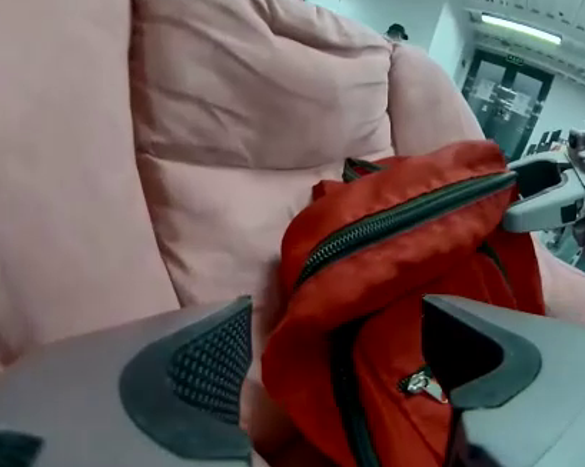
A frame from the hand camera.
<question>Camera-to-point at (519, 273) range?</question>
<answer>about 17.4 cm</answer>
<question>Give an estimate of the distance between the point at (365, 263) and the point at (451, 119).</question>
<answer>about 34.1 cm</answer>
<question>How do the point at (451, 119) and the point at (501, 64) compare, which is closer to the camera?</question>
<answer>the point at (451, 119)</answer>
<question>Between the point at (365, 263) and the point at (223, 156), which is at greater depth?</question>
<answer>the point at (223, 156)</answer>
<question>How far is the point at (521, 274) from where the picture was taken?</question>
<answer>about 17.4 cm</answer>
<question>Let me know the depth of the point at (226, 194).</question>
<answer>about 17.7 cm</answer>
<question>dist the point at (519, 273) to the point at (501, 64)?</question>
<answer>about 539.7 cm</answer>
